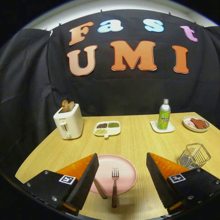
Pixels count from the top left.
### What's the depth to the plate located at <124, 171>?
Around 0.276 m.

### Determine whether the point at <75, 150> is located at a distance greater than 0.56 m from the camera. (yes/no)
no

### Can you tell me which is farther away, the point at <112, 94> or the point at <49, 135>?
The point at <112, 94>.

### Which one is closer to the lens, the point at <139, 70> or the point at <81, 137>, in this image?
The point at <81, 137> is closest.

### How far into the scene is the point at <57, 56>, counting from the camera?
The depth is 0.735 m.

